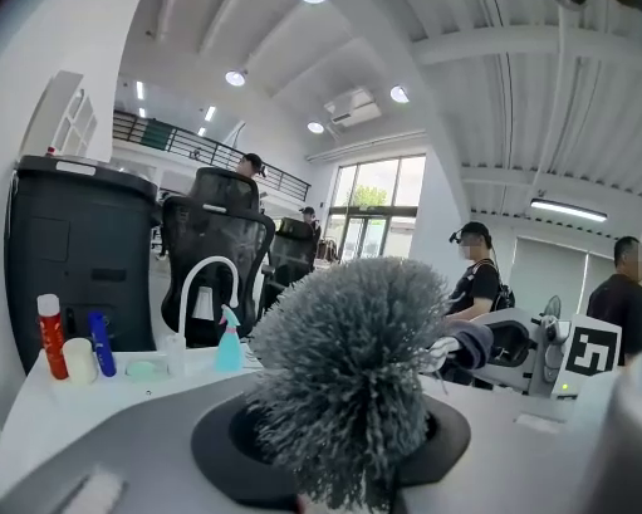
<question>Please identify which of pixel (x=190, y=371) and pixel (x=361, y=226) is nearest the camera.</question>
<answer>Pixel (x=190, y=371).</answer>
<question>How far is pixel (x=421, y=230) from me, looking through this camera?</question>
<answer>4.07 m.</answer>
<question>Please tell me the depth of pixel (x=190, y=375) as seen from the camera.</question>
<answer>0.44 m.</answer>
<question>camera to pixel (x=421, y=241) distance pls</question>
<answer>4.05 m.</answer>
